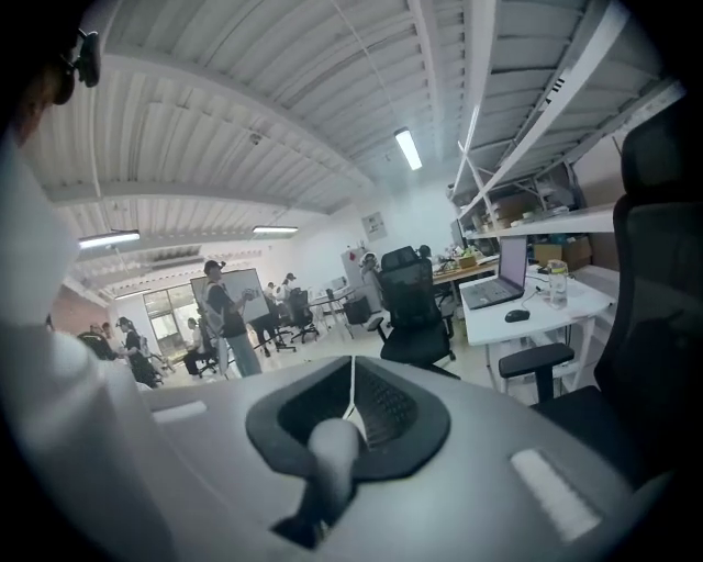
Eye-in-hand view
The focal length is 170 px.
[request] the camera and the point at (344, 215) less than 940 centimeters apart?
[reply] Yes.
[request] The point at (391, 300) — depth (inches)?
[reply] It's 61.6 inches away.
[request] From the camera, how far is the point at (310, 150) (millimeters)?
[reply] I'd estimate 2096 millimeters.
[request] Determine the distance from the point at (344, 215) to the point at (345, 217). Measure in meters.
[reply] roughly 0.072 meters
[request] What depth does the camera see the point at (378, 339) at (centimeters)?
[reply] That's 246.7 centimeters.
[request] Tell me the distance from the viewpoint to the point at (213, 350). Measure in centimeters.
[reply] Close to 289.7 centimeters.
